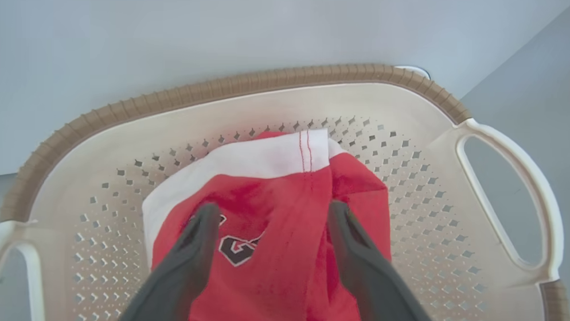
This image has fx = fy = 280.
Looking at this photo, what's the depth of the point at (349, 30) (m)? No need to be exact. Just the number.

0.19

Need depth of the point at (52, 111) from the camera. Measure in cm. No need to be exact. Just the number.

19

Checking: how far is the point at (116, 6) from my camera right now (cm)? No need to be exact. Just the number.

13

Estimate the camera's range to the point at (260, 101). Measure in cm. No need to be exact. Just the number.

21

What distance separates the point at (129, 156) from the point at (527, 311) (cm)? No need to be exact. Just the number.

27

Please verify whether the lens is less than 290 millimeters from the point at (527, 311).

Yes

